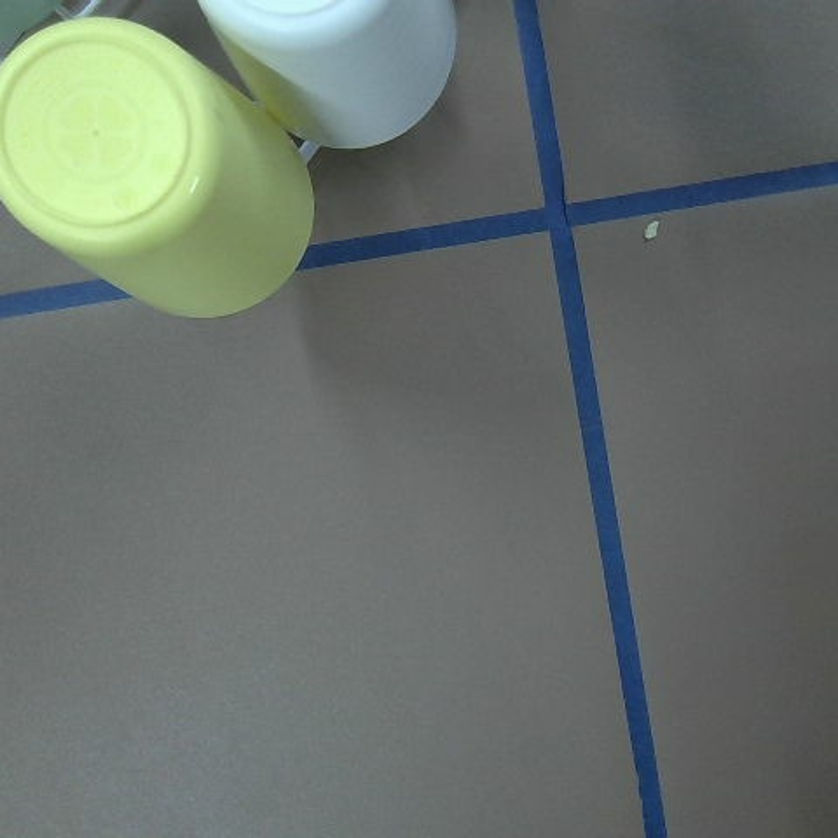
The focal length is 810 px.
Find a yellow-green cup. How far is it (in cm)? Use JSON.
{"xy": [124, 152], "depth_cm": 19.3}
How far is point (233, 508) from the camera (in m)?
0.356
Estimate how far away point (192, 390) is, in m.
0.353
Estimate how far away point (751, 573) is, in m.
0.364
